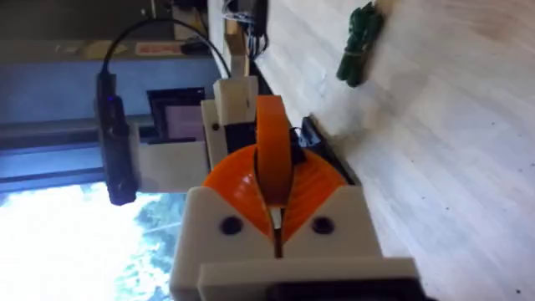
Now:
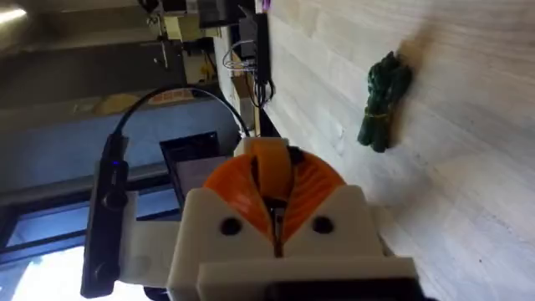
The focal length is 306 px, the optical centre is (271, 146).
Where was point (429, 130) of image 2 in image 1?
[390, 66]
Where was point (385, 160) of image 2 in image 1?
[357, 94]
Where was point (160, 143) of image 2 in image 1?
[148, 92]
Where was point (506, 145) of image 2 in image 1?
[438, 73]
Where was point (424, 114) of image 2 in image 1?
[388, 54]
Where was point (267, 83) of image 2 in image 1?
[262, 36]
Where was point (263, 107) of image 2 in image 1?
[255, 60]
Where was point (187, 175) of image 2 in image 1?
[175, 119]
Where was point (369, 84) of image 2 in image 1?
[350, 26]
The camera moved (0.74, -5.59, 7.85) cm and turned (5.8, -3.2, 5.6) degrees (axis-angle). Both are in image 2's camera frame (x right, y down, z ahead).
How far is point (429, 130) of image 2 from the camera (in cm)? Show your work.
In image 1: (390, 66)
Lens distortion: small
With the camera's turn undone = (390, 66) rotated by (-5.8, 3.2, -5.6) degrees = (400, 85)
Parallax in y = 85 - 130 = -45 px
Pixels from centre = 85 - 146 = -61 px
Depth = (focal length * move down - pixels from centre * move ahead) / parallax = (306 * (-5.59) - (-61) * 7.85) / (-45) = (-1710.54 - (-478.85)) / (-45) = -1231.69 / (-45) = 27.4 cm
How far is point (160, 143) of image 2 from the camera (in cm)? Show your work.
In image 1: (148, 92)
Lens distortion: small
With the camera's turn undone = (148, 92) rotated by (-5.8, 3.2, -5.6) degrees = (166, 135)
Parallax in y = 135 - 143 = -8 px, too small to triangulate
Estimated depth ≈ 192.6 cm
